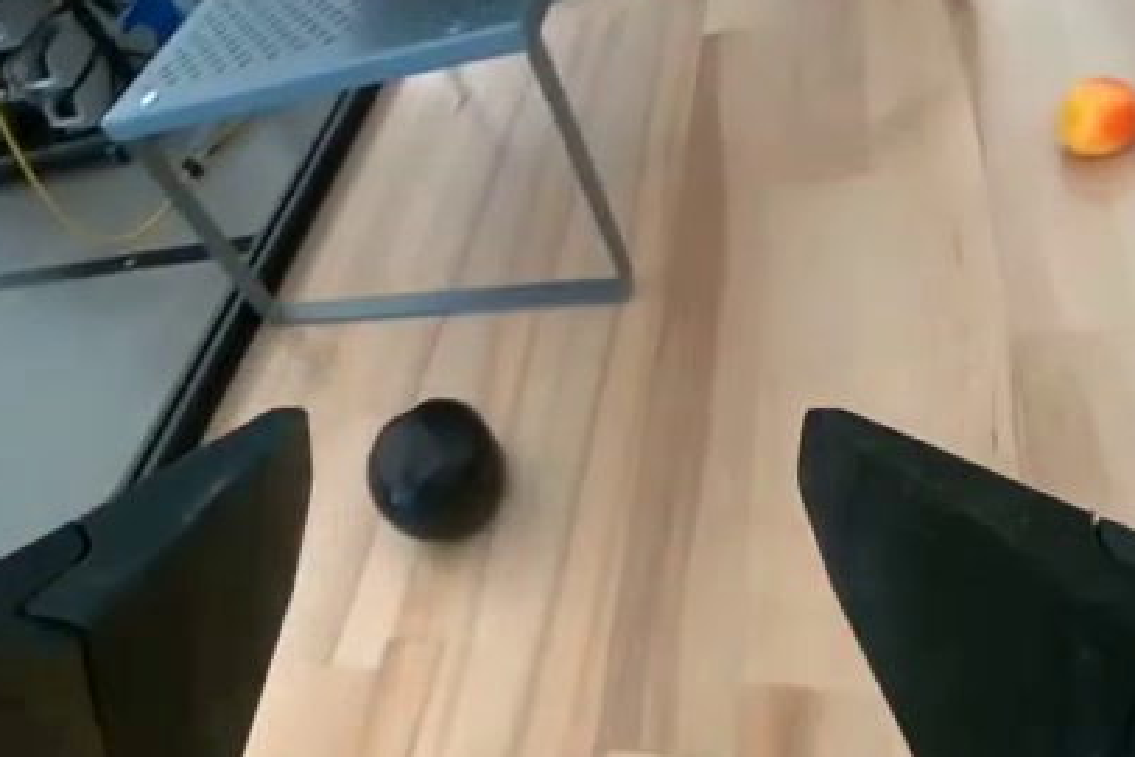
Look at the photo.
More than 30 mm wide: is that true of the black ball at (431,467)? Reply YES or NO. YES
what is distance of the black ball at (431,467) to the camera 35.5 cm
